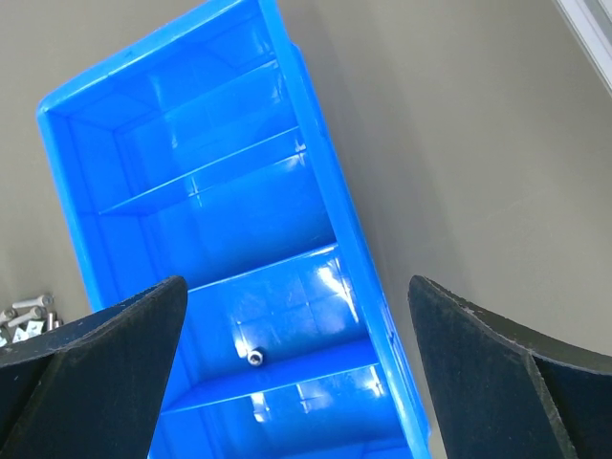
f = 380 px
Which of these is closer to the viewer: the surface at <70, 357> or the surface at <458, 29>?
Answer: the surface at <70, 357>
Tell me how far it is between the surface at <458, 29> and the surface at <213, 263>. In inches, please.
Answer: about 10.7 inches
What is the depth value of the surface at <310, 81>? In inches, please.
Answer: about 11.9 inches
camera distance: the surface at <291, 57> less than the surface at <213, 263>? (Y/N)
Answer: Y
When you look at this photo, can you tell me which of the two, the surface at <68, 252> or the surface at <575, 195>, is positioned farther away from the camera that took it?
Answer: the surface at <68, 252>
